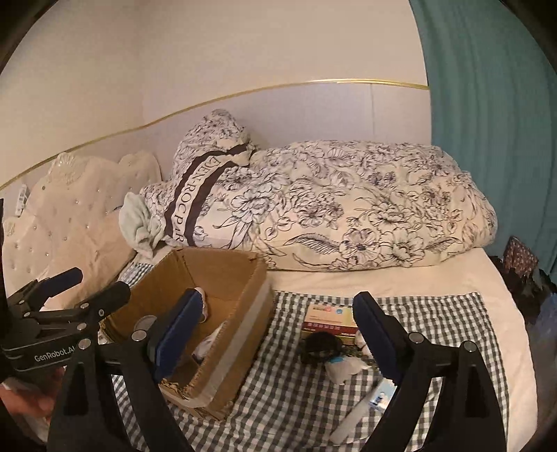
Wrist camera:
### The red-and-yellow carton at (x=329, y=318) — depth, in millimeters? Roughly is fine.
380 millimetres

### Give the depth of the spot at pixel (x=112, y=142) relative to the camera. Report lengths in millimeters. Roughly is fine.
1171 millimetres

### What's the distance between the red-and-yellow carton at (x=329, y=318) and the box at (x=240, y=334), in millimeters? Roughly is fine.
181 millimetres

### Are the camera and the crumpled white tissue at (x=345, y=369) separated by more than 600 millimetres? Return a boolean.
False

